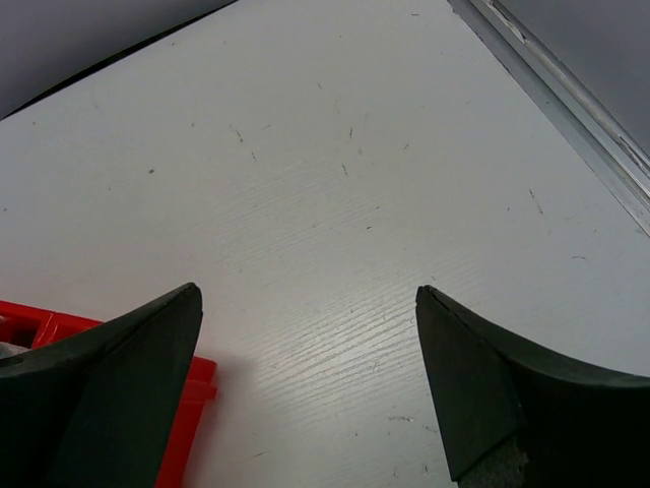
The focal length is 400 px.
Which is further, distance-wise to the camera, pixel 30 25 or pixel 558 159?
pixel 30 25

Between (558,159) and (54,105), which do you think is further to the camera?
(54,105)

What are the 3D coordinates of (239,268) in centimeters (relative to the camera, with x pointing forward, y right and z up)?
(38.2, -8.3, -1.8)

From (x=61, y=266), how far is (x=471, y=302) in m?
0.427

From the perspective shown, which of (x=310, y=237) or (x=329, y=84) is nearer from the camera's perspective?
(x=310, y=237)

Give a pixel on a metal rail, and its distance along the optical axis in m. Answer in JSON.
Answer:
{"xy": [570, 113], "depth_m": 0.371}

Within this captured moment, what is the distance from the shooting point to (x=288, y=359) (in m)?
0.337

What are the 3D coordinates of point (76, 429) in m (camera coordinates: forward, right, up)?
(0.074, -0.047, -0.034)

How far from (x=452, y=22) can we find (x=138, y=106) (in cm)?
39.1

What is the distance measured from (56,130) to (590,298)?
0.636m

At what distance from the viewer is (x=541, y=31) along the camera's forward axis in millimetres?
421

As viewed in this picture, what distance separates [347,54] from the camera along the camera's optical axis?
1.482 feet

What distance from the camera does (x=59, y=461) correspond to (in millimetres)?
71

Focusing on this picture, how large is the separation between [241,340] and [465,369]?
11.11 inches

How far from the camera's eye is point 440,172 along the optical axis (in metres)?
0.368

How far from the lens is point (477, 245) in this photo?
13.14 inches

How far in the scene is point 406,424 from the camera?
29.7cm

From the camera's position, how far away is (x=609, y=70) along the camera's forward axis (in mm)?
360
